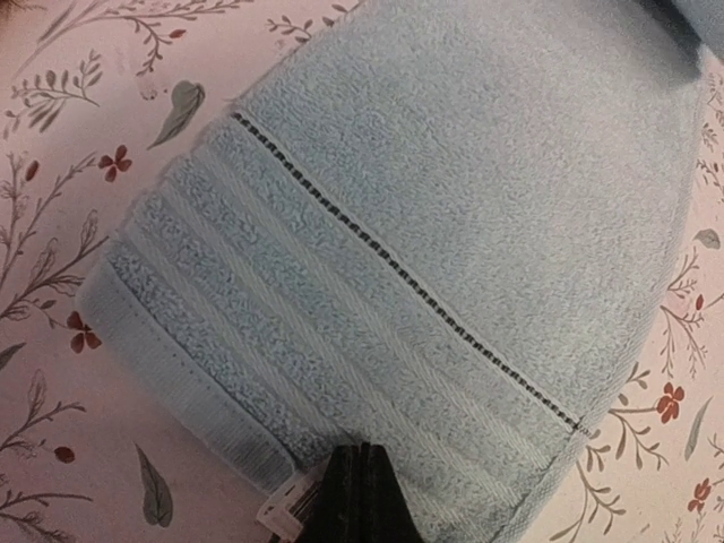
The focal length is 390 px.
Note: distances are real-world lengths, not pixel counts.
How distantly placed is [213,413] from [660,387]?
0.16 m

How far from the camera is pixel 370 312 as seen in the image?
0.344 ft

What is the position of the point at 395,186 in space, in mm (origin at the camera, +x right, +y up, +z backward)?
(11, 24, -113)

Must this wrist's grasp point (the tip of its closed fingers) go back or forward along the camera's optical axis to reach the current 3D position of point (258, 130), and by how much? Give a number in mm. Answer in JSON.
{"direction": "forward", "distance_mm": 19}

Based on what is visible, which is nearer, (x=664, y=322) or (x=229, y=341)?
(x=229, y=341)

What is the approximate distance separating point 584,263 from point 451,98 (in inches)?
2.82

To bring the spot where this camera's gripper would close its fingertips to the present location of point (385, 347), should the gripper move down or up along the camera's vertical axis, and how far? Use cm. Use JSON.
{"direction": "up", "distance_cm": 3.0}

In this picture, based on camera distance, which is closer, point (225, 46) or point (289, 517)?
point (289, 517)

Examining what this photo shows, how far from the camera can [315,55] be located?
0.12m

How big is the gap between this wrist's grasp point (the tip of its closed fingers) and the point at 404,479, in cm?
1.6

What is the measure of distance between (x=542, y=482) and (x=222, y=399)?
0.334ft

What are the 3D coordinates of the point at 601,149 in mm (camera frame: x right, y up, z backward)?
(94, 45, -125)

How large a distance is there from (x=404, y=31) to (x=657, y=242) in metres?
0.13

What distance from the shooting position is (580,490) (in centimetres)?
10.5

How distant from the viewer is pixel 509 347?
0.11 m

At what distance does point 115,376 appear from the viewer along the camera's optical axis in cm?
9.5

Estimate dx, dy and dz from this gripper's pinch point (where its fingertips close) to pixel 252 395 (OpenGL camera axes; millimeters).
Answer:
(-29, 17, -4)

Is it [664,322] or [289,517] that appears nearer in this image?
[289,517]

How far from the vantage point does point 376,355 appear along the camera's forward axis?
103mm

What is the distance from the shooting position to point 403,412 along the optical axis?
10.1 cm

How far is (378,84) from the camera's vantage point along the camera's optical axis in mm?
120

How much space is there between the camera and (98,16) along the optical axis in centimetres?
11.7

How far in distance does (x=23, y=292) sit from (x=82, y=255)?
0.03 meters

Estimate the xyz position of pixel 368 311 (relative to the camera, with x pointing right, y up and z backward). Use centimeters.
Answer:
(0.3, -1.2, -10.5)

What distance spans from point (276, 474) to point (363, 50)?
140 mm
